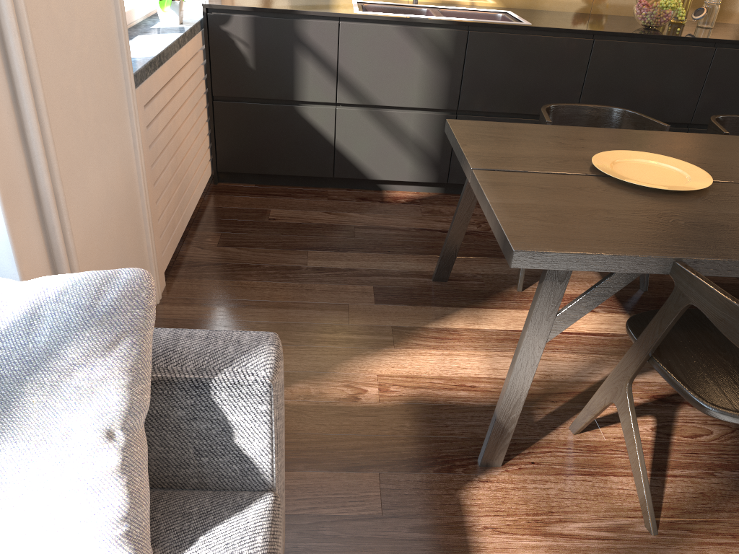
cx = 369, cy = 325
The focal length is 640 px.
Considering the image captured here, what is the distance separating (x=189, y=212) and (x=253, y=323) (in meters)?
0.87

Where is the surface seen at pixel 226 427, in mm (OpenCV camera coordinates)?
(-244, 175, 1088)

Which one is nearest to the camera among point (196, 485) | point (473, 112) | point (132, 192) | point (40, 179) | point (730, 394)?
point (196, 485)

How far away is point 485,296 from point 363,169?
1207mm

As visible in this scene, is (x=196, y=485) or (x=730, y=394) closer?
(x=196, y=485)

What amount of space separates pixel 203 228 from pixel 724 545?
240cm

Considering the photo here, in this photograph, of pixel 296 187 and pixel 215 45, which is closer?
pixel 215 45

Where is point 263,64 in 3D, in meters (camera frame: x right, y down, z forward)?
(-0.53, -1.29, 3.15)

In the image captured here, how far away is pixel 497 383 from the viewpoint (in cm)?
215

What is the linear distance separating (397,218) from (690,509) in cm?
198

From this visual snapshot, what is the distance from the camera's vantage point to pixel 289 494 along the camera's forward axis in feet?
5.52

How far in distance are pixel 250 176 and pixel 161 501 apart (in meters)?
2.65

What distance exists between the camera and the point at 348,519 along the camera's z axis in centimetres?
163

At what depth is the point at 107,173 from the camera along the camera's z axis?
185 cm

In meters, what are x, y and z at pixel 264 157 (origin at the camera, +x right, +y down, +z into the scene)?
(-0.56, -0.89, 3.40)

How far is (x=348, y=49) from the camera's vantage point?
3127 millimetres

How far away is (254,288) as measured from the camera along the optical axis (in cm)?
257

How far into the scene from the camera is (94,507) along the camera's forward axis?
3.00ft

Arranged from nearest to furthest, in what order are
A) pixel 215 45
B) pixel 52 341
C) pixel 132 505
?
pixel 52 341
pixel 132 505
pixel 215 45

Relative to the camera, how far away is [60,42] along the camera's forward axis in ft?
4.95

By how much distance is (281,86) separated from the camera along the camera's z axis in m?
3.21

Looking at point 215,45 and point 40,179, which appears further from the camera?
point 215,45

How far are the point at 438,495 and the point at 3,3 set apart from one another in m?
1.47
